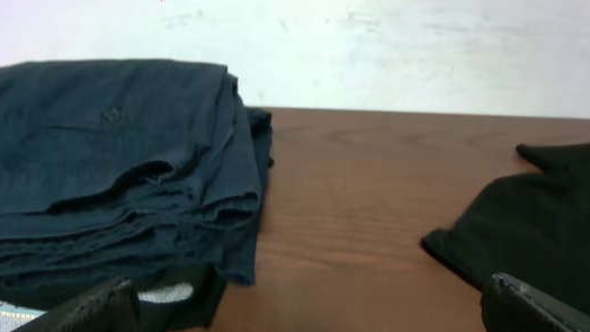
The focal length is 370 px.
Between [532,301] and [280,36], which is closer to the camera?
[532,301]

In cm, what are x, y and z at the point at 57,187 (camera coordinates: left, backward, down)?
(16.5, -26.2, 1.5)

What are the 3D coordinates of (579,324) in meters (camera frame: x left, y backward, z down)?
(-0.051, -0.063, 0.029)

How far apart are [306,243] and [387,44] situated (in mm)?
355

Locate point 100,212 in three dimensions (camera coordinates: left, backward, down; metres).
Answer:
(0.133, -0.258, 0.032)

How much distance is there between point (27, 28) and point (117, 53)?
0.428 ft

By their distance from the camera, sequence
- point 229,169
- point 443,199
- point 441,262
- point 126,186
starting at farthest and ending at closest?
point 443,199 > point 441,262 > point 229,169 > point 126,186

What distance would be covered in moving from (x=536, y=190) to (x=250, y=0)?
447 mm

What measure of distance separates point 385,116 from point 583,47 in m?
0.32

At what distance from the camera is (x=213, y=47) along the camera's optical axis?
1.847 ft

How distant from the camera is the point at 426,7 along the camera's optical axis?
0.52m

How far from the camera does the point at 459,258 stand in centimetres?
31.9

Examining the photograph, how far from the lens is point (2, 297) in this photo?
248 mm

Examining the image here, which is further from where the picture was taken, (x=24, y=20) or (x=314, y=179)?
(x=24, y=20)

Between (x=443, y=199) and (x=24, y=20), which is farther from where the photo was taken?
(x=24, y=20)

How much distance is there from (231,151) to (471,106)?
454 mm

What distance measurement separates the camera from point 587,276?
11.99 inches

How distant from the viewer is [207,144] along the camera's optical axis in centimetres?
31.5

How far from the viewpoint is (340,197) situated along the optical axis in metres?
0.41

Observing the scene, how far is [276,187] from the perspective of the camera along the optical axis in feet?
1.37

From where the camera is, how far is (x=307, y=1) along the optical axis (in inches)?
20.53

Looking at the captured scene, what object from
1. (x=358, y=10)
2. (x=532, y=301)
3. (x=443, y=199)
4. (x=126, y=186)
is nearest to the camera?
(x=532, y=301)

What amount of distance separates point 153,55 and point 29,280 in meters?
0.41
